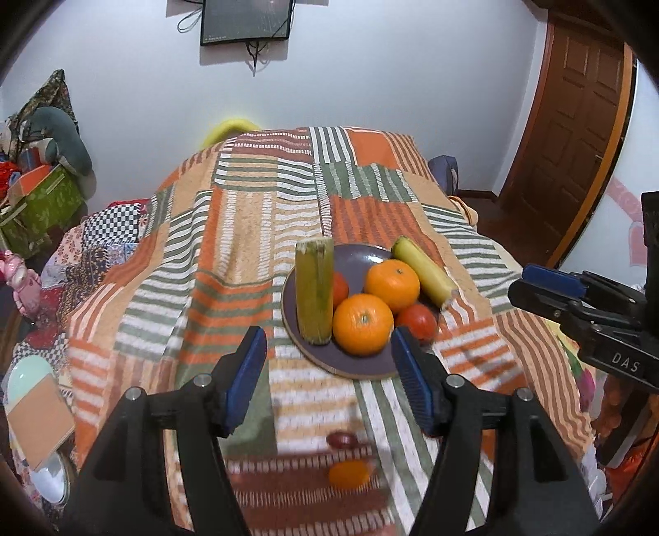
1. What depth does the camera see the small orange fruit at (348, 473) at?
15.2 centimetres
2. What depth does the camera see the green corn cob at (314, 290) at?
22.3 centimetres
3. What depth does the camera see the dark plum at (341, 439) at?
18.5 centimetres
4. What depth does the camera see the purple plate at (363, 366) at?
25.0 centimetres
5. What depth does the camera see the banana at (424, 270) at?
29.8 centimetres
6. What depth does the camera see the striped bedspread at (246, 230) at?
38.5 centimetres
